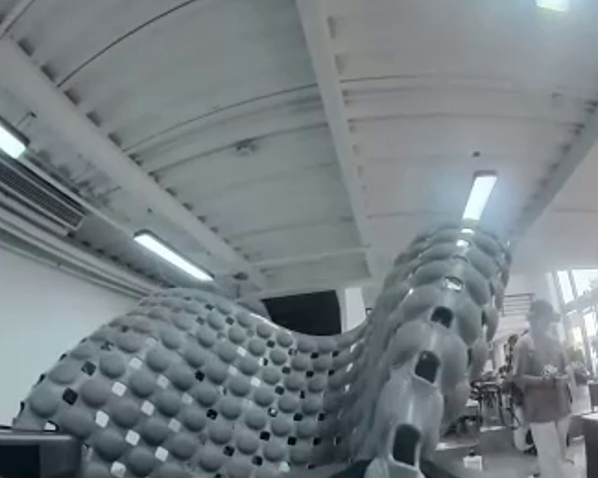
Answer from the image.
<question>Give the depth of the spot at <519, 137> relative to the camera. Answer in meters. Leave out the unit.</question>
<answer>1.70</answer>
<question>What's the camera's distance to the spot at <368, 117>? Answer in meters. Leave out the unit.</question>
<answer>1.87</answer>
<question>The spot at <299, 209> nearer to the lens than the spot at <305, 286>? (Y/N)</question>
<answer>Y</answer>
